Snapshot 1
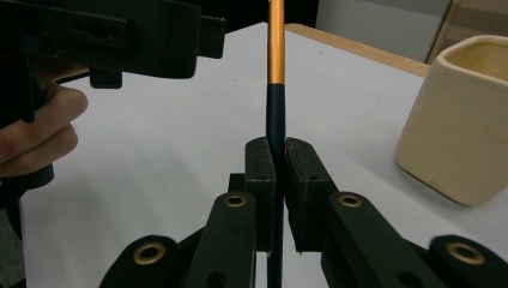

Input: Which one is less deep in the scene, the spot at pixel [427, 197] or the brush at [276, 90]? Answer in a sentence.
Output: That would be the brush at [276, 90].
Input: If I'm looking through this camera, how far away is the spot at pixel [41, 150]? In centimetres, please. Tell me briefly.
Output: Around 16.3 cm.
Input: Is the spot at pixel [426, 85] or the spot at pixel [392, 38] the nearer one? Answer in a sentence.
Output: The spot at pixel [426, 85] is nearer the lens.
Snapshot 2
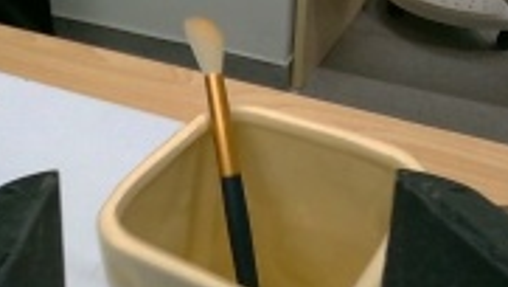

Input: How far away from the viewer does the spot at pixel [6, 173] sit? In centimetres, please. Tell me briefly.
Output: 35.3 cm.
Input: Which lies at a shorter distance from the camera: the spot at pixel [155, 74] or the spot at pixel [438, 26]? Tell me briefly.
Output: The spot at pixel [155, 74], by the look of it.
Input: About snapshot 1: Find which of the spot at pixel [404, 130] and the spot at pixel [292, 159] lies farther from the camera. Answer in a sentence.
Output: It would be the spot at pixel [404, 130].
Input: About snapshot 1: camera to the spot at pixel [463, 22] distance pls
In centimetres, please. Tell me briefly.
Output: About 111.9 cm.
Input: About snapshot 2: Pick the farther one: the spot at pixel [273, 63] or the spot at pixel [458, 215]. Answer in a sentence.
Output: That's the spot at pixel [273, 63].
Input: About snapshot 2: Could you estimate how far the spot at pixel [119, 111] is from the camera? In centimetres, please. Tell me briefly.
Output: Around 41.1 cm.
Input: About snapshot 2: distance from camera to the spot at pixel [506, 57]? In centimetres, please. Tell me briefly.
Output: Close to 172.8 cm.
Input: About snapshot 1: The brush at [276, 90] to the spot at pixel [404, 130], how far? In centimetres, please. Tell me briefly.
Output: Roughly 19.3 cm in a straight line.
